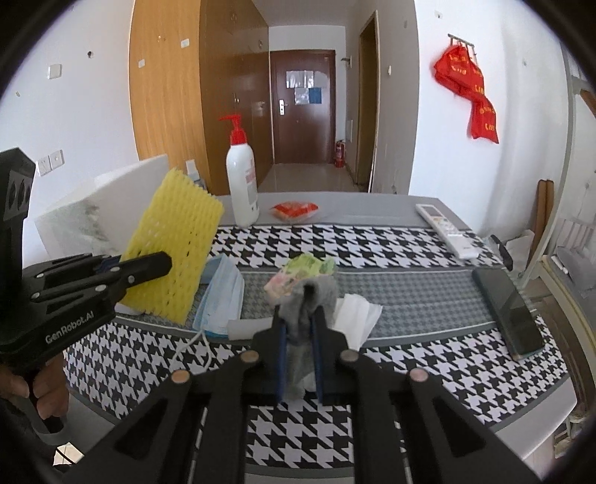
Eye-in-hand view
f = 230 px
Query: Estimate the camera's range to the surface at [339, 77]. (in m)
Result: About 2.719 m from the camera.
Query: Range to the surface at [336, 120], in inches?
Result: 124.2 in or so.
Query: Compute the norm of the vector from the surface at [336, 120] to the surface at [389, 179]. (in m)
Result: About 2.238 m.
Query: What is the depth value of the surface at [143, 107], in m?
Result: 1.025 m.
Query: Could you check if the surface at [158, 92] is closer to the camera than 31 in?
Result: No.
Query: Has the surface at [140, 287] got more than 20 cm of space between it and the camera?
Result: No.
